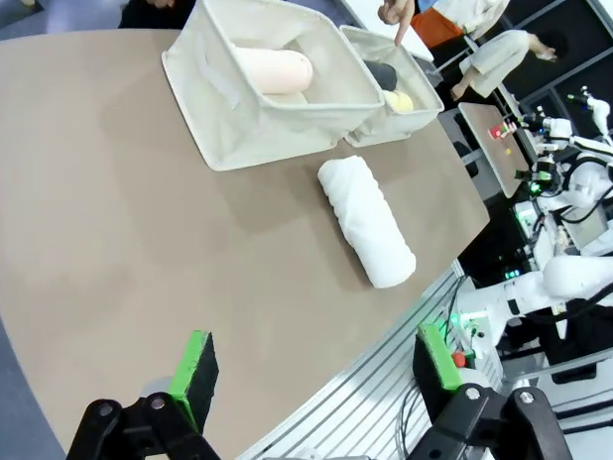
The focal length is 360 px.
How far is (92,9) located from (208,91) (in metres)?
1.393

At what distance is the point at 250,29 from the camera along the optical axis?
0.505 meters

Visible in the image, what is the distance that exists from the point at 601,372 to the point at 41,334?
9.495ft

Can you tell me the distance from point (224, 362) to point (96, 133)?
0.301m

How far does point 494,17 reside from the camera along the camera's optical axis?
2.225 m

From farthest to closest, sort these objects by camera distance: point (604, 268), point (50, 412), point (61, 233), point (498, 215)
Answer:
point (498, 215) > point (604, 268) > point (61, 233) > point (50, 412)

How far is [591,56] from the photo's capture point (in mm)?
2644

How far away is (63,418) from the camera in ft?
0.781

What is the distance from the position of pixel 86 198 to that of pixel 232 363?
0.238 meters

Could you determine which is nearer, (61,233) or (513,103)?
(61,233)

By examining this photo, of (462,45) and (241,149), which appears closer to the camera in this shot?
(241,149)

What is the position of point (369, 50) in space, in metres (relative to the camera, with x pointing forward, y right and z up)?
(0.766, 0.147, 0.423)

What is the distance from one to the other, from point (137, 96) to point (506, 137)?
8.194ft

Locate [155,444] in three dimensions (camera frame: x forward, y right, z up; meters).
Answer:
(0.086, -0.044, -0.062)

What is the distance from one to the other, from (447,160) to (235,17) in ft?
2.463

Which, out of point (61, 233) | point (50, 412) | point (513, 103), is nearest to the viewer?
point (50, 412)

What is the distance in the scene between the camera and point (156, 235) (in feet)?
1.219

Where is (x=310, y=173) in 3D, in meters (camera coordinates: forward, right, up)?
(0.569, 0.007, 0.089)

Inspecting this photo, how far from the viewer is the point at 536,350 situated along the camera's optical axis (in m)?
2.212

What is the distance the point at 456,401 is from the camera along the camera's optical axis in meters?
0.086

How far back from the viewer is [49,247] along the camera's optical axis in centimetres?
28.9

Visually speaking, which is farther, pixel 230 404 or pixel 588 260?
pixel 588 260

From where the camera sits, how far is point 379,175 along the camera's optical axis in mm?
697
